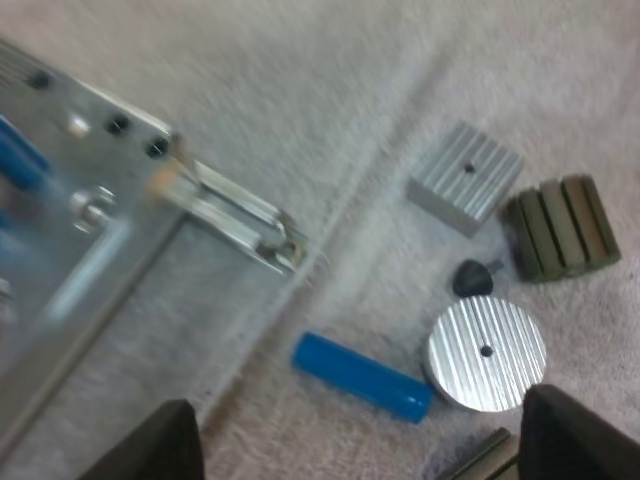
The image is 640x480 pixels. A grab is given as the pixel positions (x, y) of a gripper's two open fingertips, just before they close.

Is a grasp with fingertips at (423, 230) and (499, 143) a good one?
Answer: Yes

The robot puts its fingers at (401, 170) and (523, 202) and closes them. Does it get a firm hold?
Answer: No

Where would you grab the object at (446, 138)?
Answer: [[417, 255], [507, 123]]

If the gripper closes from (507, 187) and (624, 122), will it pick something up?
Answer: No

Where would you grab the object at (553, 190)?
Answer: [[537, 154], [581, 327]]

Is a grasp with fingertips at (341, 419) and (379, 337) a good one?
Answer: Yes

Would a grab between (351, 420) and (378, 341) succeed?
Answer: Yes

